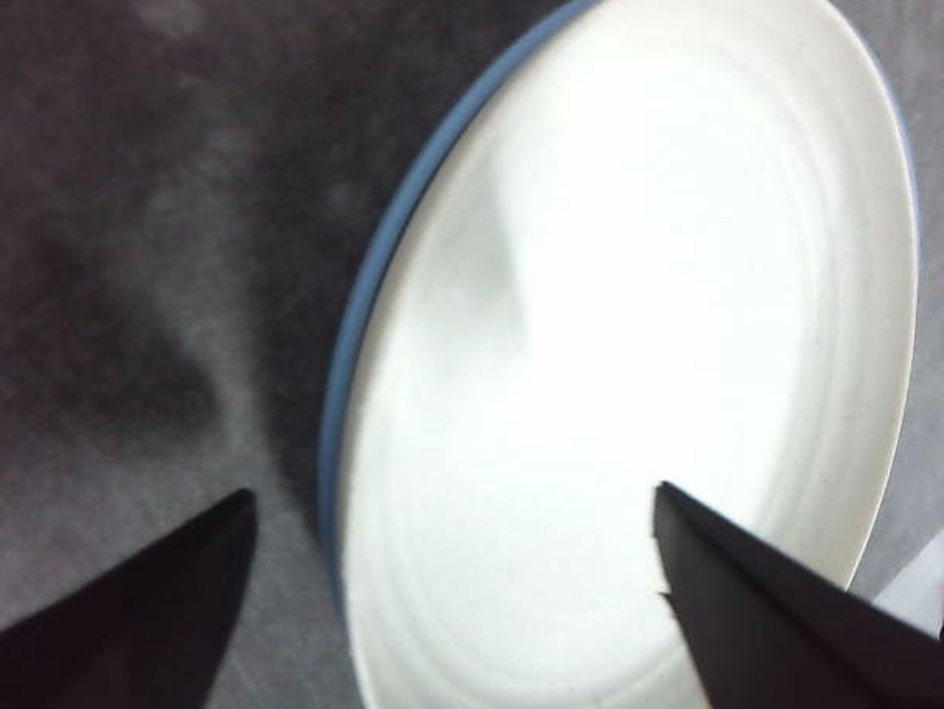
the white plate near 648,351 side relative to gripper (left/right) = right
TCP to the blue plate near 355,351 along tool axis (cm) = 2.1
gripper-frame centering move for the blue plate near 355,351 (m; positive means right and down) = [-0.020, -0.021]
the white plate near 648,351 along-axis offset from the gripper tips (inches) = 2.7
